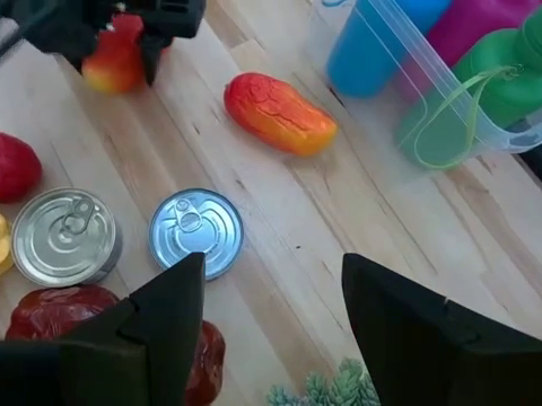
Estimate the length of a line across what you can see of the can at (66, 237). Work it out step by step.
Actual size ≈ 8.4 cm
Opposite edges: (66, 188), (66, 285)
Size in pixels = 285 - 188 = 97 px
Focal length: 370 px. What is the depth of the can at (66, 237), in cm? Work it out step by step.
Distance from the camera = focal length × actual size / size in pixels = 370 × 8.4 / 97 = 32.0 cm
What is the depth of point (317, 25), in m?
0.451
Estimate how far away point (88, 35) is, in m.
0.257
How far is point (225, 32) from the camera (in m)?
0.435
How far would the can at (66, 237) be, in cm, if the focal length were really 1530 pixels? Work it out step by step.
Distance from the camera = focal length × actual size / size in pixels = 1530 × 8.4 / 97 = 132.5 cm
